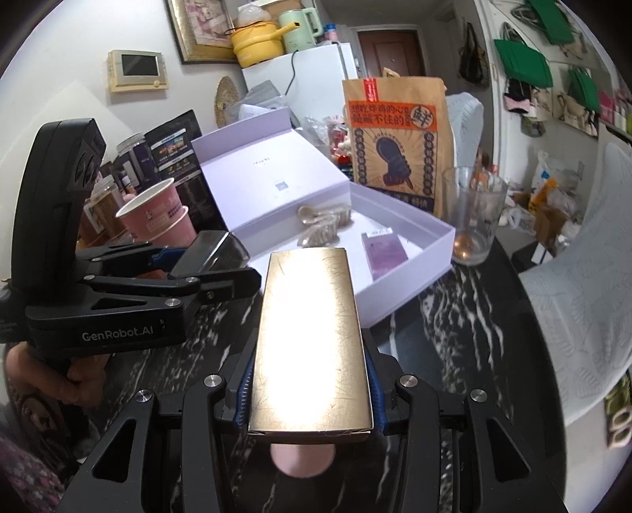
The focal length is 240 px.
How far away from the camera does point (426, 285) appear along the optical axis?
0.875 ft

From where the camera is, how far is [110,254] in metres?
0.14

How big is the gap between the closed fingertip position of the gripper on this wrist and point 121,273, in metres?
0.14

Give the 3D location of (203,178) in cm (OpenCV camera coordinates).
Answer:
(-23.1, -19.4, 46.0)

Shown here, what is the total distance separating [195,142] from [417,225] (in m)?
0.44

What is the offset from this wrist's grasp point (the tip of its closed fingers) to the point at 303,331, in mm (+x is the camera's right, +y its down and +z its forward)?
(-4, -11, -30)

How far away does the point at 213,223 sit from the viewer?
0.52 m

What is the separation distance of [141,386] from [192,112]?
1.673 ft

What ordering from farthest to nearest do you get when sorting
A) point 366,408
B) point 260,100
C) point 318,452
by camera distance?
point 260,100, point 318,452, point 366,408

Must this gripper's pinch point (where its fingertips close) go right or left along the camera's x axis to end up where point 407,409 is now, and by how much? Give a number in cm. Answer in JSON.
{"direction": "right", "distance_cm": 2.9}

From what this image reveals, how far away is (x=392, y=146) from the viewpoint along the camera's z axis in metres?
0.32

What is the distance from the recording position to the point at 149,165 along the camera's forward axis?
0.34 meters

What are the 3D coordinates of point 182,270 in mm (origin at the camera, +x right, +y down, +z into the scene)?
(-83, 0, 142)

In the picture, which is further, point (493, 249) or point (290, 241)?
point (290, 241)

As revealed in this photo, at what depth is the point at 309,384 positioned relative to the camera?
0.08m

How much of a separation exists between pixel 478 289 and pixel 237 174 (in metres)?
0.43

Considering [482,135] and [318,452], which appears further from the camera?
[482,135]

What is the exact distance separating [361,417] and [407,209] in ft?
0.97

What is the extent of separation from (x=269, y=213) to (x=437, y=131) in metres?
0.28

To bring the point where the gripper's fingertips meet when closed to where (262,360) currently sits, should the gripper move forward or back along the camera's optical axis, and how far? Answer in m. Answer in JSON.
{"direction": "back", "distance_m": 0.039}

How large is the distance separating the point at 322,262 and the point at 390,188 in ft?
0.96

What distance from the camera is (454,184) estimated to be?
0.726ft

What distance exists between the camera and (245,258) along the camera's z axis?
6.35 inches

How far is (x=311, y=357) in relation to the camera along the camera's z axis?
0.09m

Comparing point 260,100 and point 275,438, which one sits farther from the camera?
point 260,100

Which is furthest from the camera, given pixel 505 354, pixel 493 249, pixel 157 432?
pixel 493 249

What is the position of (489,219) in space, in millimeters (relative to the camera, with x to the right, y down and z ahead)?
(202, -57, 217)
